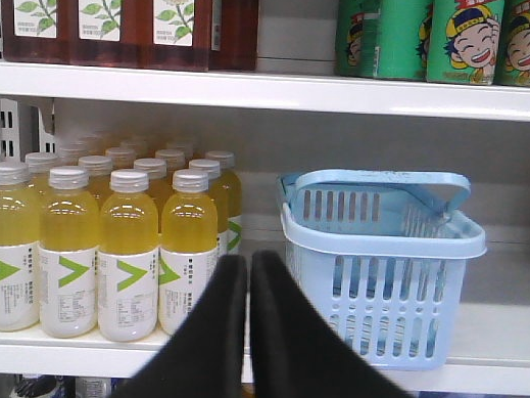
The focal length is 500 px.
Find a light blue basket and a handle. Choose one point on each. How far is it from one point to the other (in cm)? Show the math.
Light blue basket: at (379, 251), depth ≈ 46.7 cm
Handle: at (336, 176), depth ≈ 48.0 cm
Difference across the image ≈ 7.8 cm
Depth difference = 48.0 - 46.7 = 1.3 cm
Distance = sqrt(difference across the image^2 + depth difference^2) = sqrt(7.8^2 + 1.3^2) = 7.9 cm
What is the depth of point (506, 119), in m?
0.486
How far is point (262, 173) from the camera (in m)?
0.866
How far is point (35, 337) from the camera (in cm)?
55.4
